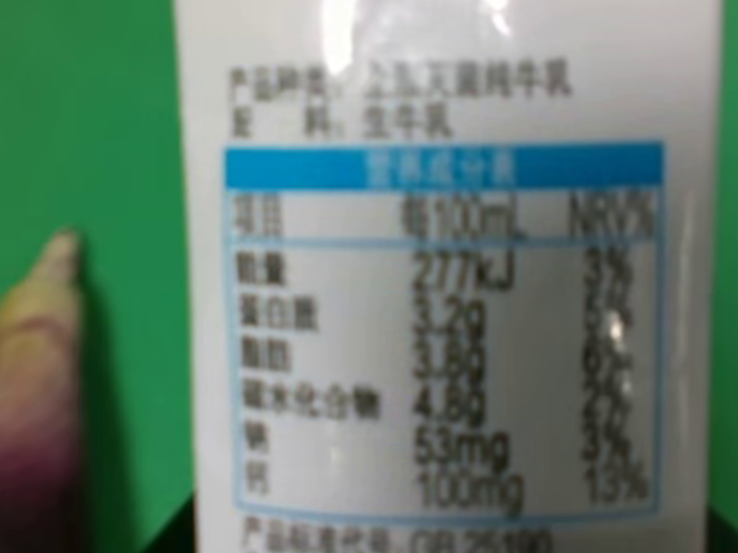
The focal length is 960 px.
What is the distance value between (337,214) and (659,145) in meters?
0.02

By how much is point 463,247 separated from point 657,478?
0.072 ft

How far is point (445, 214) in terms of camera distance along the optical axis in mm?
64

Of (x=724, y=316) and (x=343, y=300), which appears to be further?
(x=724, y=316)

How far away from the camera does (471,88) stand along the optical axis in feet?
0.21

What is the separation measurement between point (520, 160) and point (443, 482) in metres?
0.02

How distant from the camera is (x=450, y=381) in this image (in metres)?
0.07

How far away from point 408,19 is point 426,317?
0.02 metres

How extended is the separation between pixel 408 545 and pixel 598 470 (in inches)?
0.56

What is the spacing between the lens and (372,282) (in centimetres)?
6.4

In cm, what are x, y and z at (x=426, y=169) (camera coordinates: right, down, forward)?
(0.4, -0.7, 6.4)

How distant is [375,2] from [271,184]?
0.046ft

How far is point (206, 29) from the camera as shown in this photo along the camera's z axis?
0.07 m

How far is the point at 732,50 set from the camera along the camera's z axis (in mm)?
311

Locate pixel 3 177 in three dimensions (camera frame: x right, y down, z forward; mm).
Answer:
(-114, -31, 307)

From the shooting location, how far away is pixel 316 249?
65mm

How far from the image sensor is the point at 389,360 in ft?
0.21

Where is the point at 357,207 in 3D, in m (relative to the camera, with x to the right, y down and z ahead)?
(-0.001, -0.005, 0.065)

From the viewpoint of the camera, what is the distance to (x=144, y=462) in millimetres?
290

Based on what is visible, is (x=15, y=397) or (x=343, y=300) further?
(x=15, y=397)
